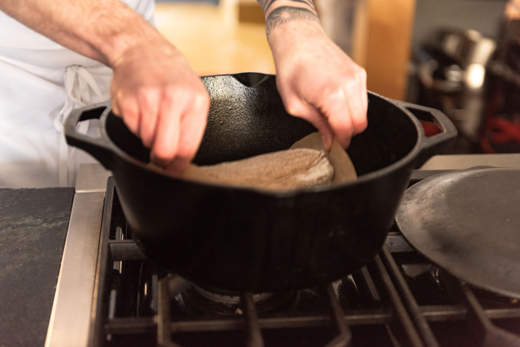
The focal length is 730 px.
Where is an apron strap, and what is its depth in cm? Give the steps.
Pixel: (76, 99)
Edges: (60, 185), (86, 68)
Size in pixels = √((86 − 60)² + (185 − 68)²) = 120 px
Real size ≈ 15.3 cm
Distance = focal length × real size ÷ size in pixels = 730 × 15.3 ÷ 120 = 93.1 cm
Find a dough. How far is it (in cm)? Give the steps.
Pixel: (281, 168)
Edges: (152, 165), (351, 162)
Size in pixels = √((351 − 152)² + (165 − 162)²) = 199 px
Real size ≈ 19.0 cm
Distance = focal length × real size ÷ size in pixels = 730 × 19.0 ÷ 199 = 69.7 cm
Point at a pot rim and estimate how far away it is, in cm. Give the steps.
Pixel: (290, 192)
Edges: (116, 155), (418, 155)
Size in pixels = 418 − 116 = 302 px
Real size ≈ 22.7 cm
Distance = focal length × real size ÷ size in pixels = 730 × 22.7 ÷ 302 = 54.9 cm
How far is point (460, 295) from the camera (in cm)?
61.2
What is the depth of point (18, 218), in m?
0.71
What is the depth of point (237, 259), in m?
0.56
